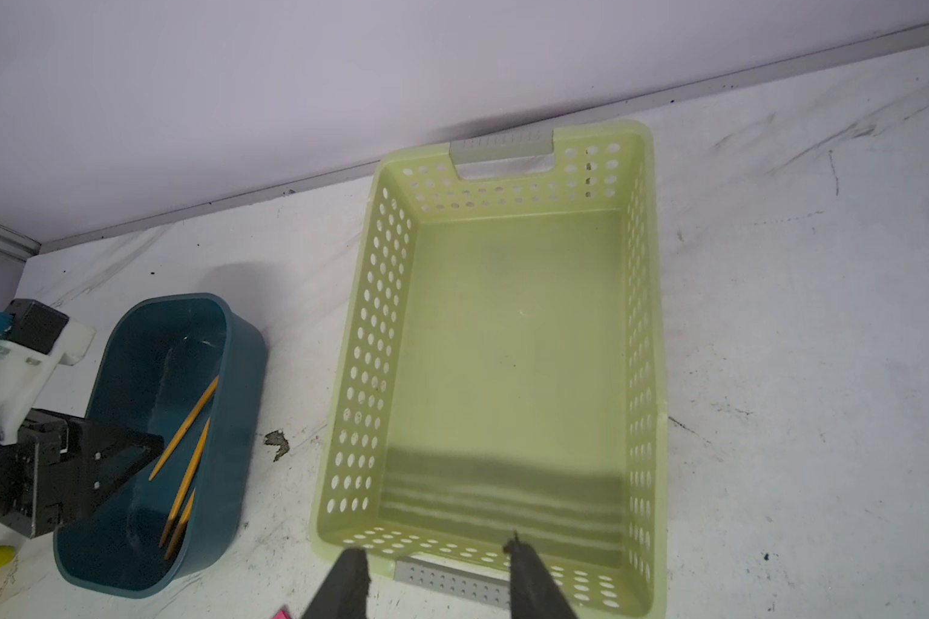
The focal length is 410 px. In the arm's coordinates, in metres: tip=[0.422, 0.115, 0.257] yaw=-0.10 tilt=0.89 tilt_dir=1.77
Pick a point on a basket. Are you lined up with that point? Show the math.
Basket: at (497, 429)
Going straight down, the gripper lands at: (538, 522)
Gap right in the picture ~ -0.026 m
Gap up in the picture ~ 0.065 m
Picture right, in the arm's axes = (cos(yaw), sin(yaw)) = (cos(-0.10), sin(-0.10)) = (0.995, -0.100)
Picture up, in the arm's axes = (-sin(yaw), cos(yaw)) = (0.100, 0.995)
Move = gap right * picture right + gap up * picture up = -0.026 * (0.995, -0.100) + 0.065 * (0.100, 0.995) = (-0.019, 0.067) m
Goal = tip + move = (0.422, 0.115) + (-0.019, 0.067) = (0.403, 0.182) m
Length of the move = sqrt((-0.019)**2 + 0.067**2) = 0.070 m
Lined up (within 0.02 m)? 0.070 >= 0.02, so no
